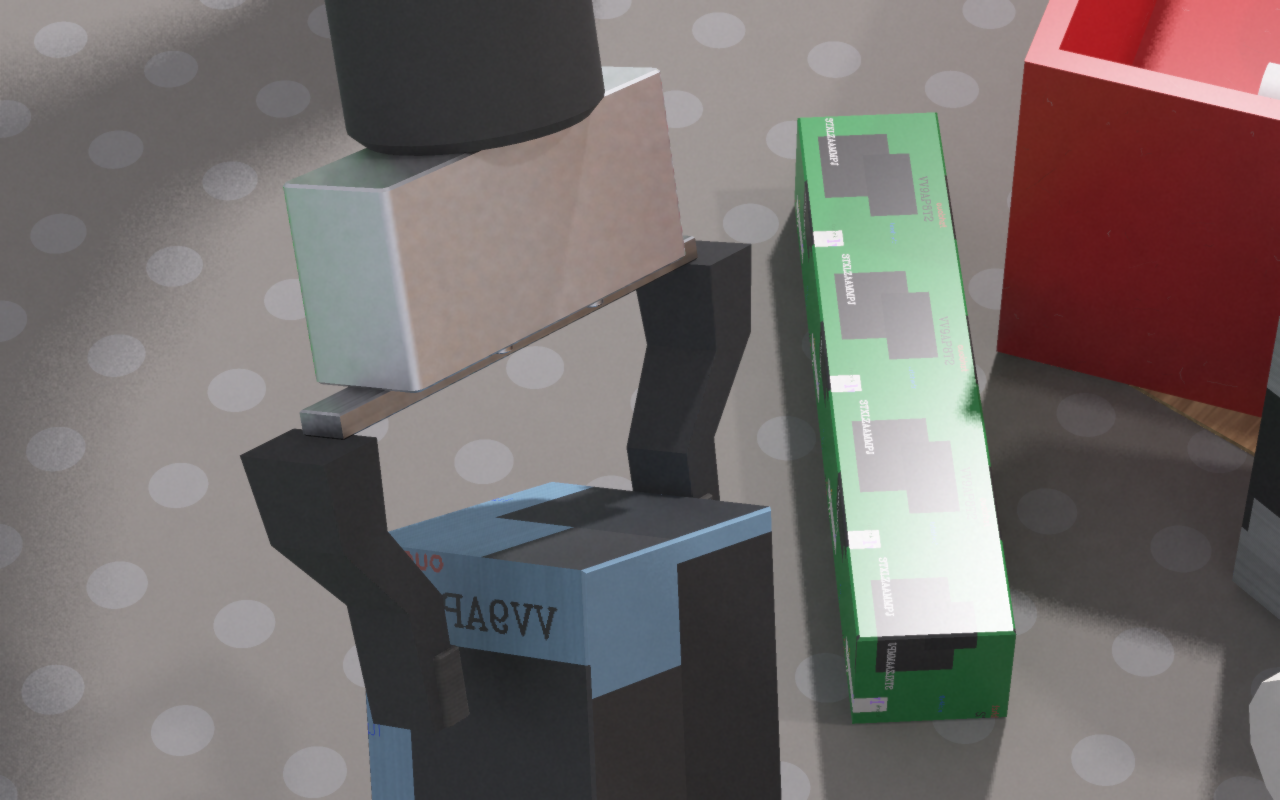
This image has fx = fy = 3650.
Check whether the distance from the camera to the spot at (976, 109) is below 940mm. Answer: nope
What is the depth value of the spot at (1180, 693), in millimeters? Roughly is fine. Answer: 1028
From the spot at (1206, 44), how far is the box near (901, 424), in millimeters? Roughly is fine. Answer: 228
